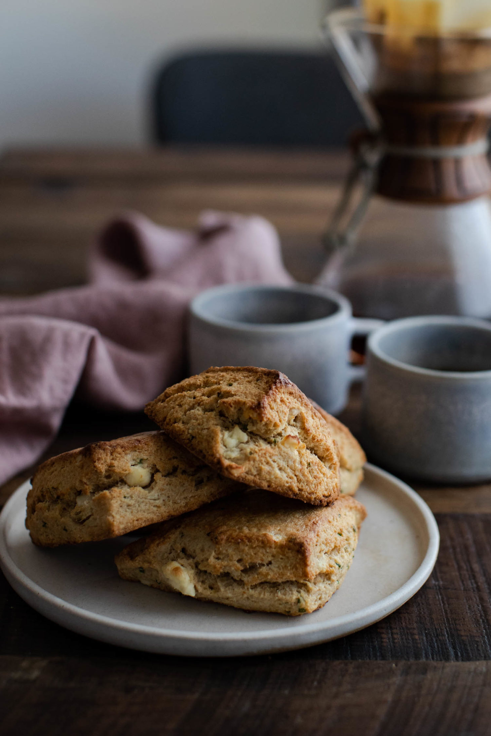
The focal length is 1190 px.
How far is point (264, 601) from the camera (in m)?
0.456
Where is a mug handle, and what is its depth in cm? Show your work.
Location: (362, 331)
Endpoints: (352, 382), (366, 319)
Apparent span = √((366 - 352)² + (382 - 319)²) = 65 px
Real span ≈ 3.5 cm
Depth = focal length × real span / apparent span = 1190 × 3.5 / 65 = 64.1 cm
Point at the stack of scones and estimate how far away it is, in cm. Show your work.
Location: (217, 494)
Endpoints: (29, 494), (364, 508)
Apparent span = √((364 - 29)² + (508 - 494)²) = 335 px
Real span ≈ 13.3 cm
Depth = focal length × real span / apparent span = 1190 × 13.3 / 335 = 47.2 cm
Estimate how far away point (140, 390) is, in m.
0.631
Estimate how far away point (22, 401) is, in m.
0.579
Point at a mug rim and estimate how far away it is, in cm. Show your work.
Location: (270, 327)
Endpoints: (189, 306), (351, 309)
Apparent span = √((351 - 189)² + (309 - 306)²) = 162 px
Real span ≈ 8.3 cm
Depth = focal length × real span / apparent span = 1190 × 8.3 / 162 = 61.0 cm
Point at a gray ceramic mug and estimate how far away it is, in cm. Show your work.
Location: (279, 335)
Endpoints: (190, 314), (359, 367)
Apparent span = √((359 - 190)² + (367 - 314)²) = 177 px
Real span ≈ 9.0 cm
Depth = focal length × real span / apparent span = 1190 × 9.0 / 177 = 60.5 cm
